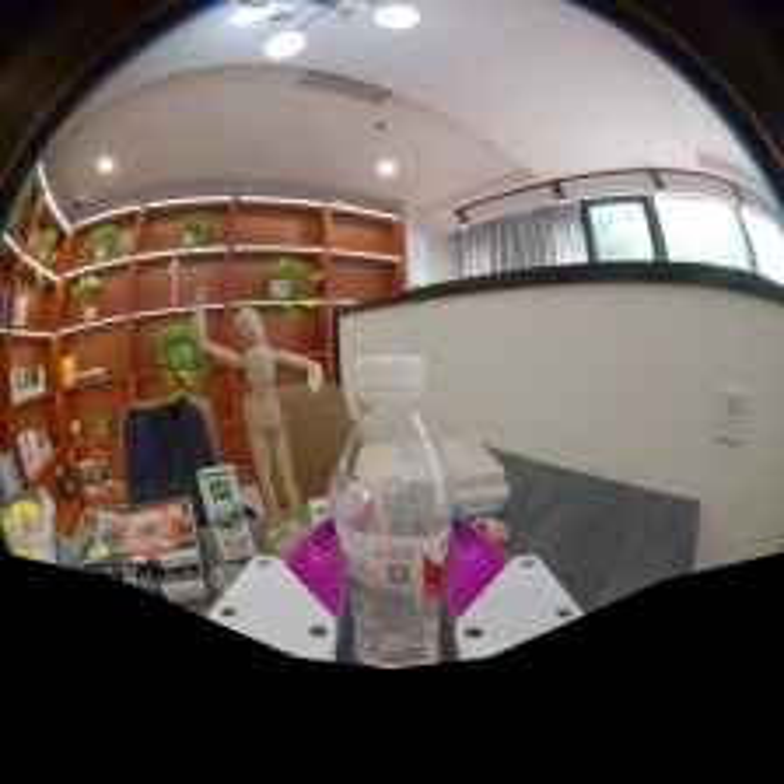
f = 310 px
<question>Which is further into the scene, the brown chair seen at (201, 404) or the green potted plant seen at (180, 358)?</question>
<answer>The green potted plant</answer>
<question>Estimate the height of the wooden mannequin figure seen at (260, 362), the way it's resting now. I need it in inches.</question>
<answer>12.1 inches</answer>
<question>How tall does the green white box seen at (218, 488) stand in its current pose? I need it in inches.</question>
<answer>5.0 inches</answer>
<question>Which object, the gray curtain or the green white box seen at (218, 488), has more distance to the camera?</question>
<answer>The gray curtain</answer>
